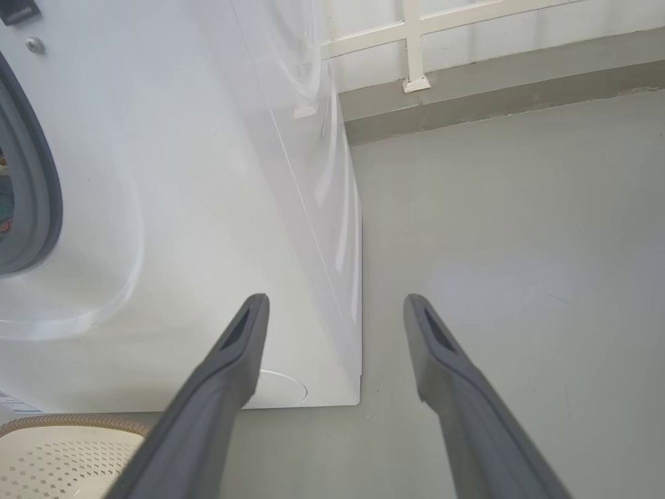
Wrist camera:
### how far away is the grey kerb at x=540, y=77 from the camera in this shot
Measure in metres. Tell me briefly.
Close to 0.811 metres.

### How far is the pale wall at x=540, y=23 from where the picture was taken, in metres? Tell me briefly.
0.882 metres or so.

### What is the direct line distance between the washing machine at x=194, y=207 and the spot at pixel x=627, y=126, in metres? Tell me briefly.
Straight line: 0.900 metres.

